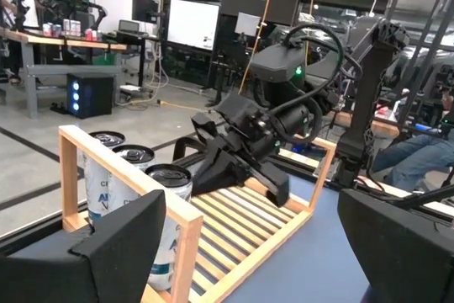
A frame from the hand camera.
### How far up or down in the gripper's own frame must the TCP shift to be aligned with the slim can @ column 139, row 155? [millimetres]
64 millimeters down

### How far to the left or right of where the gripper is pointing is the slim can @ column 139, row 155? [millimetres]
122 millimeters left

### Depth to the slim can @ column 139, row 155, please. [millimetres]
Approximately 344 millimeters

